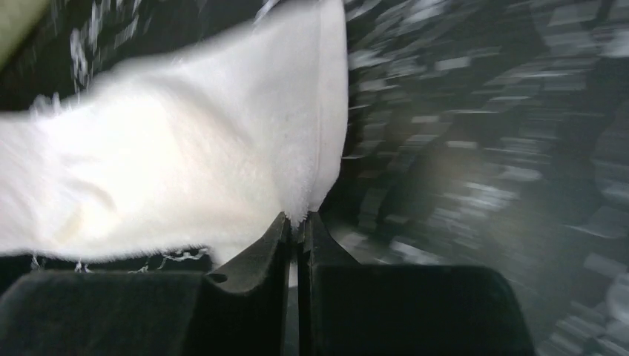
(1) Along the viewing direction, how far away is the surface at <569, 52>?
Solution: approx. 184 mm
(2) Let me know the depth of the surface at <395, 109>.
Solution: approx. 212 mm
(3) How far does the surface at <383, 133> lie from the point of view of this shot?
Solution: approx. 215 mm
